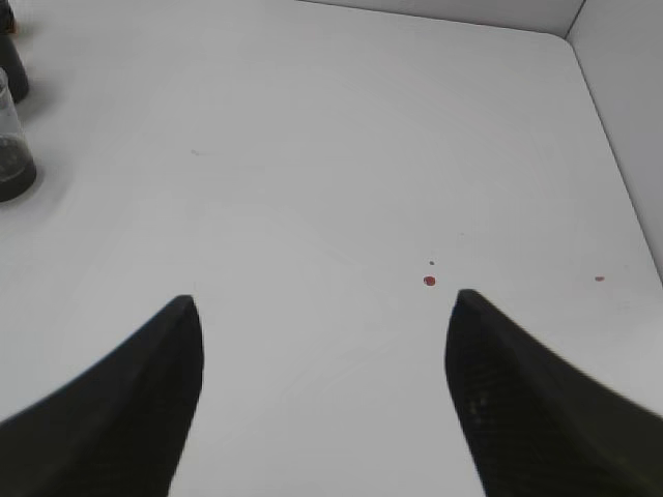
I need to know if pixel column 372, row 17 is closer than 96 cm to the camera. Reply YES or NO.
YES.
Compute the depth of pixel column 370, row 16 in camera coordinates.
About 63.7 cm.
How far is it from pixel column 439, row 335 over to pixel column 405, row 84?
About 29.9 cm.
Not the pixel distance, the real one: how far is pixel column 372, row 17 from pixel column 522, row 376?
About 62.2 cm.
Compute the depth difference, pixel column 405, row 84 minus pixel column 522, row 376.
About 47.0 cm.
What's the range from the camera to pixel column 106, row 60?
About 53.3 cm.
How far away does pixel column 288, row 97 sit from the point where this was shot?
About 52.3 cm.
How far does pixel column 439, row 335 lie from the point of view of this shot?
About 37.1 cm.
